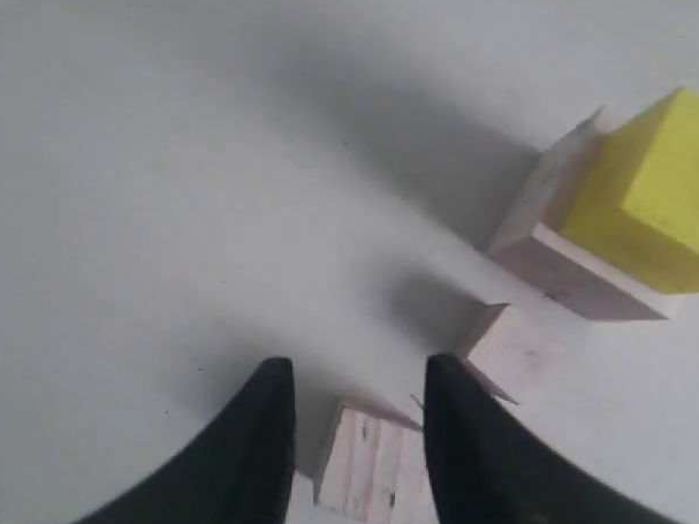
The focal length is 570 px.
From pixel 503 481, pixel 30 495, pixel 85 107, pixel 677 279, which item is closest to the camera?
pixel 503 481

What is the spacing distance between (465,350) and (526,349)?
0.033 m

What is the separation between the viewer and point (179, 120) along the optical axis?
0.361m

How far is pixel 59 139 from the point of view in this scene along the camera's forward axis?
35.8 centimetres

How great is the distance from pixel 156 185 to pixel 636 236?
0.270 metres

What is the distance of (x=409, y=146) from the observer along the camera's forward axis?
36.3cm

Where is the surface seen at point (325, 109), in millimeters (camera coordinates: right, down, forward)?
(-16, -99, 365)

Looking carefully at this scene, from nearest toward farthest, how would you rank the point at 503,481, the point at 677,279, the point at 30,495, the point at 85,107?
the point at 503,481 < the point at 677,279 < the point at 30,495 < the point at 85,107

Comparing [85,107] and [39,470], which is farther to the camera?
[85,107]

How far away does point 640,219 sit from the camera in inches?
8.58

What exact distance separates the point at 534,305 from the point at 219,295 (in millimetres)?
194

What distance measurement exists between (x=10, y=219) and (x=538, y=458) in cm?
36.2

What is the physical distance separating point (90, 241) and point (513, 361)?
25.9 cm

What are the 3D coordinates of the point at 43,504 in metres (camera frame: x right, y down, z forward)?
(-0.173, 0.137, 0.330)

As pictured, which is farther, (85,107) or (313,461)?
(85,107)

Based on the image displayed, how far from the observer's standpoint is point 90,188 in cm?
35.4

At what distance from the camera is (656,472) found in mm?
344

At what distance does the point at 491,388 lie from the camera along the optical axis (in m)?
0.321

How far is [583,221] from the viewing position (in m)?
0.250

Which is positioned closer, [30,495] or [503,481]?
[503,481]

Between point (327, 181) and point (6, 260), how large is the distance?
200mm

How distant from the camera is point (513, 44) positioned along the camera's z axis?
37.4 centimetres

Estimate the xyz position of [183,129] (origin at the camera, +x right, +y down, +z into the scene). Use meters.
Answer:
(-0.106, -0.084, 0.361)
